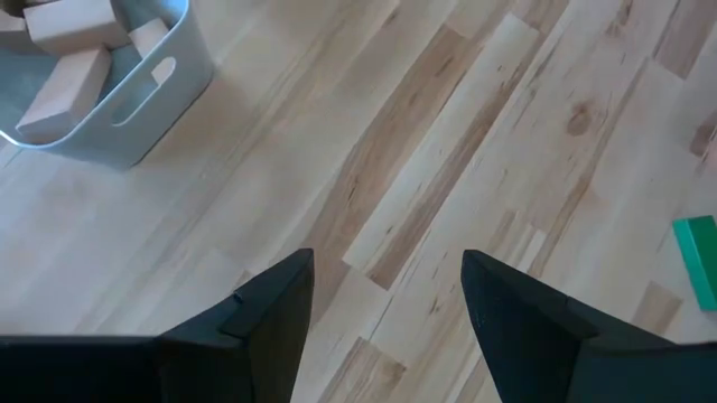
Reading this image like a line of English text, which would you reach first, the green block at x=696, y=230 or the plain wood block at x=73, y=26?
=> the plain wood block
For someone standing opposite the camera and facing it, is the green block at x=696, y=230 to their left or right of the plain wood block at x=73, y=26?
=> left
